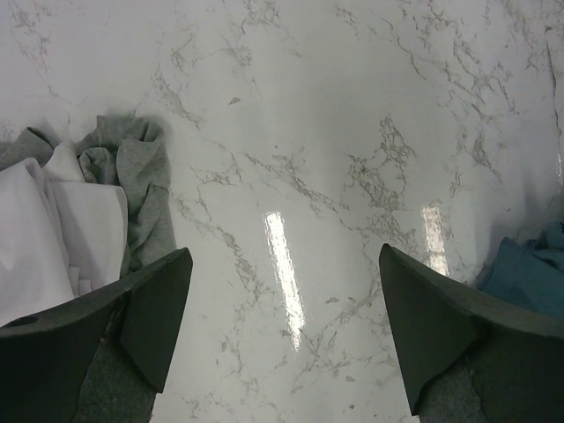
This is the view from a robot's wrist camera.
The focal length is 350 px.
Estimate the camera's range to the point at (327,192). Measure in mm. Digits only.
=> 350
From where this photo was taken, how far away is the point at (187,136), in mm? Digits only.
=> 357
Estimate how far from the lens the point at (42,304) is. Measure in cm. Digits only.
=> 31.4
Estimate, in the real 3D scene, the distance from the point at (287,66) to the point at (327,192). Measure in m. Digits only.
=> 0.130
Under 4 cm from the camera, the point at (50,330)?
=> Nope.
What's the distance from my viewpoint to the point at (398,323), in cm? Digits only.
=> 12.5
